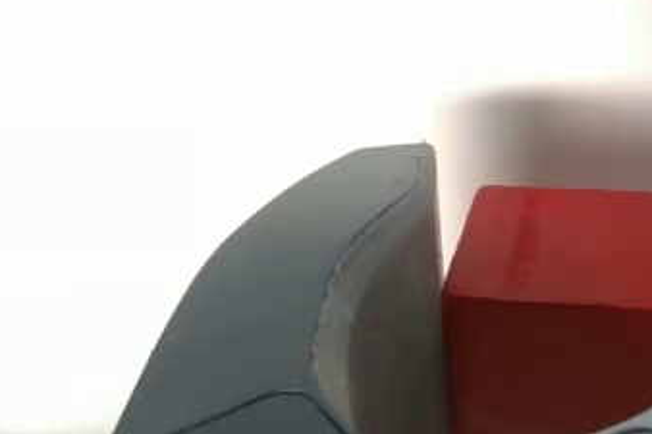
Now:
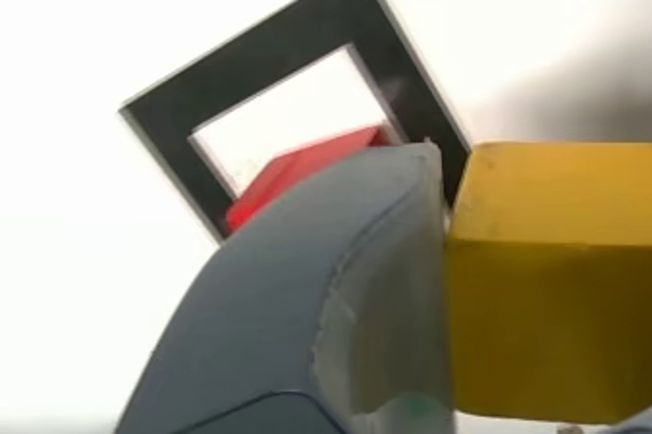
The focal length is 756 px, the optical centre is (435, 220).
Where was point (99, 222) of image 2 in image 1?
out of view
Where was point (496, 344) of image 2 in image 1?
out of view
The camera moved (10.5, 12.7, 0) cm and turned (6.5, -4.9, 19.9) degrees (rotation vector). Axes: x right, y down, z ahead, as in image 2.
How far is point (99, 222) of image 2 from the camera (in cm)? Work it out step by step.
Same point in image 1: out of view, so can't triangulate
Estimated depth ≈ 26.8 cm
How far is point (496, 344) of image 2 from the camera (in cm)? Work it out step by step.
Same point in image 1: out of view, so can't triangulate
Estimated depth ≈ 12.9 cm
